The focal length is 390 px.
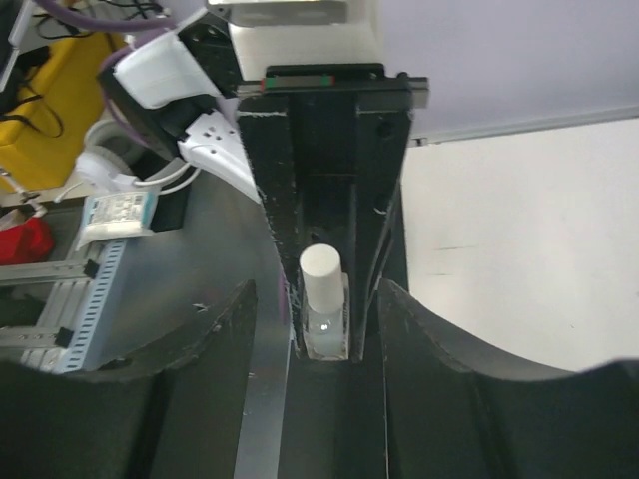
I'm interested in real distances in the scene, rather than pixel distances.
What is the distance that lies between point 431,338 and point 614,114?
0.732m

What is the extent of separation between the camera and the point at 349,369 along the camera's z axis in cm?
49.5

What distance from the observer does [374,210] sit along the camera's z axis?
0.564 feet

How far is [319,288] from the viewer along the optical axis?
152 millimetres

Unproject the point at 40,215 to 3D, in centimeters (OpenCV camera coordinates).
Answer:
(-149.0, -15.6, 205.0)

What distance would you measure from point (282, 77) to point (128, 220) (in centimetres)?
58.7

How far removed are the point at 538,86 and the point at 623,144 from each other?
15.3 centimetres

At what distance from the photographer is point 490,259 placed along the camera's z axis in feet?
1.751

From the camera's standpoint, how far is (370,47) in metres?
0.155

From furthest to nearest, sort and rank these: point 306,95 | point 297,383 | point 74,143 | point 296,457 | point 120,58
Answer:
1. point 74,143
2. point 297,383
3. point 296,457
4. point 120,58
5. point 306,95

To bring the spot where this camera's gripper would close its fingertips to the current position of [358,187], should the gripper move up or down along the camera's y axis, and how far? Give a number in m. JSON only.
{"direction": "up", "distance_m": 0.042}

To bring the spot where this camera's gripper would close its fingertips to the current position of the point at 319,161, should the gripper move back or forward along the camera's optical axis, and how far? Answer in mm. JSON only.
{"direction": "forward", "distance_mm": 35}

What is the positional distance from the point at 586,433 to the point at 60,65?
8.965 ft

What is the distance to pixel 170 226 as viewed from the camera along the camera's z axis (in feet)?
2.246

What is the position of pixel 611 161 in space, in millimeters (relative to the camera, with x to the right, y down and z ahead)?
(430, -123, 570)

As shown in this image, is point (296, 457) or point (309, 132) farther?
point (296, 457)

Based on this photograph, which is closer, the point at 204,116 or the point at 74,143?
the point at 204,116

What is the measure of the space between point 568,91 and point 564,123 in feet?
0.162

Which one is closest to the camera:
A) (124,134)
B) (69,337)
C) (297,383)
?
(297,383)

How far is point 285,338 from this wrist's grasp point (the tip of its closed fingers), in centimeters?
40.5

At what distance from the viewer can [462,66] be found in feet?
1.995

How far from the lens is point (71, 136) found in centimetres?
218.0

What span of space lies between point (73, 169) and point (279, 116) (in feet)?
8.157

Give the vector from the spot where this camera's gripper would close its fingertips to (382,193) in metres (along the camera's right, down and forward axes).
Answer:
(0.028, -0.040, 0.019)

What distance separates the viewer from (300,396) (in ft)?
1.606

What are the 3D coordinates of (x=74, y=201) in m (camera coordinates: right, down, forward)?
(-1.335, -0.235, 2.093)

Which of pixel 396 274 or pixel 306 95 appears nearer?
pixel 306 95
